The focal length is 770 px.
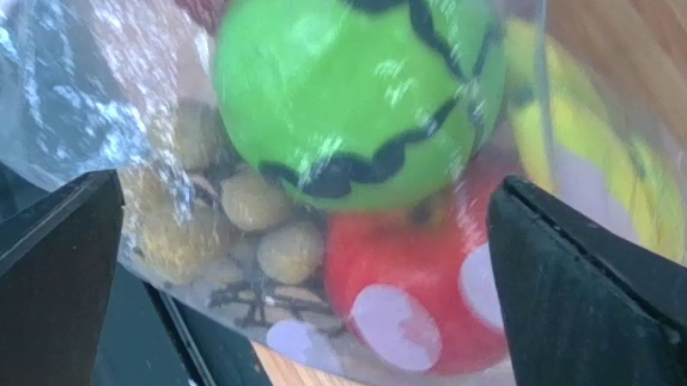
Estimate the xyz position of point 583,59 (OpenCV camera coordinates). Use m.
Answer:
(0.118, -0.067, 0.382)

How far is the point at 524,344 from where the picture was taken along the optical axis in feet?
0.40

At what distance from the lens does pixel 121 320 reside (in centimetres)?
44.4

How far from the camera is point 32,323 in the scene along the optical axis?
0.10 metres

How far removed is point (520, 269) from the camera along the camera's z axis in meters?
0.12

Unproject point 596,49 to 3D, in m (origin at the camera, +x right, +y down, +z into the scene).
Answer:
(0.124, -0.071, 0.381)

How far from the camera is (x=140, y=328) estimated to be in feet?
1.45

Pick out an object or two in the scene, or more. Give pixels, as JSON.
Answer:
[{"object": "bag", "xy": [85, 30]}, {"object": "red round fruit", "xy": [414, 283]}, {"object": "yellow banana", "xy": [607, 163]}, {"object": "green striped ball", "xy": [357, 65]}]

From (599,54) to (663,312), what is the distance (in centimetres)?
32.6

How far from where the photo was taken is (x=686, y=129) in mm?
376

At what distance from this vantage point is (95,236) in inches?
4.94

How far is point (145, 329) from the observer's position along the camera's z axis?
17.40 inches
